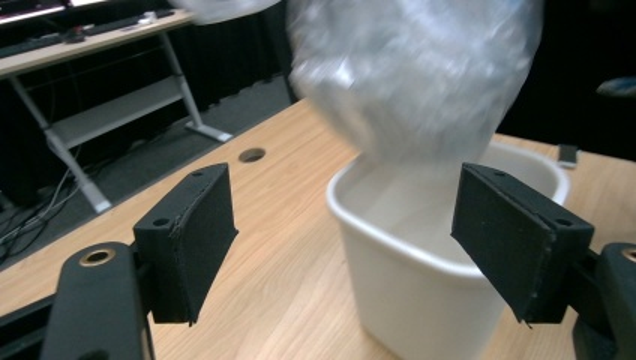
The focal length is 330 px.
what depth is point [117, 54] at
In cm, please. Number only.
190.1
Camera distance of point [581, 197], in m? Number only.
0.393
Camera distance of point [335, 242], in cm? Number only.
38.9
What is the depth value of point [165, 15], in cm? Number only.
176.7
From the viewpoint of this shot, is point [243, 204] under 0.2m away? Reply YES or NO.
NO
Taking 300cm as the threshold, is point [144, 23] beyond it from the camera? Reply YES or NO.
NO
